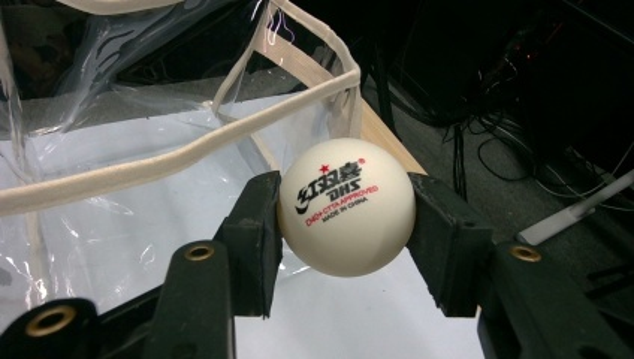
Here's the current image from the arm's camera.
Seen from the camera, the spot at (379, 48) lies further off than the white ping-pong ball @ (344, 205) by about 129 cm.
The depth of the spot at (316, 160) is 9 cm.
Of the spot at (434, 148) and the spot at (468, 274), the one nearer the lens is the spot at (468, 274).
